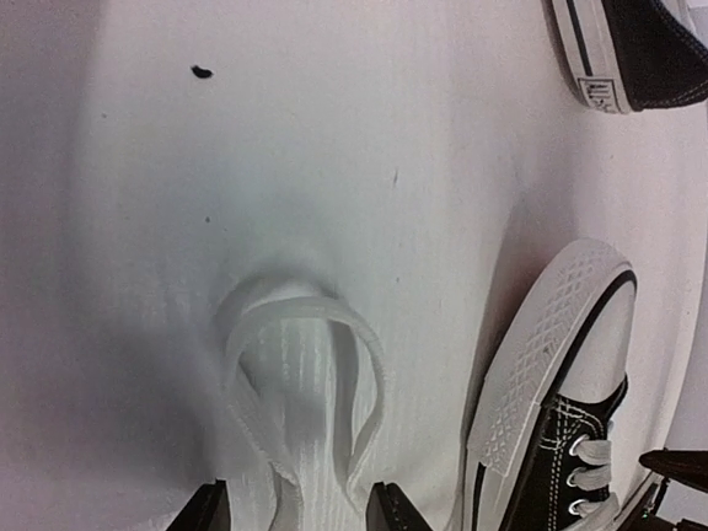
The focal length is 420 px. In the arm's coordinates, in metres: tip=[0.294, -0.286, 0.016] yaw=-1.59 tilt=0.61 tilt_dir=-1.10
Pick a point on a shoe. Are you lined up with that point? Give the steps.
Shoe: pixel (540, 515)
Going straight down, the gripper lands at: (276, 470)
Gap right in the picture ≈ 0.095 m
Gap up in the picture ≈ -0.044 m
Picture right, in the arm's axes = (cos(yaw), sin(yaw)) = (cos(-1.59), sin(-1.59)) = (-0.019, -1.000)
Picture up, in the arm's axes = (-sin(yaw), cos(yaw)) = (1.000, -0.019)
Move = gap right · picture right + gap up · picture up = 0.095 · (-0.019, -1.000) + (-0.044) · (1.000, -0.019) = (-0.046, -0.094) m
Target = tip + move = (0.294, -0.286) + (-0.046, -0.094) = (0.248, -0.380) m
Length of the move = √((-0.046)² + (-0.094)²) = 0.105 m
Lined up (within 0.02 m)? 0.105 ≥ 0.02, so no
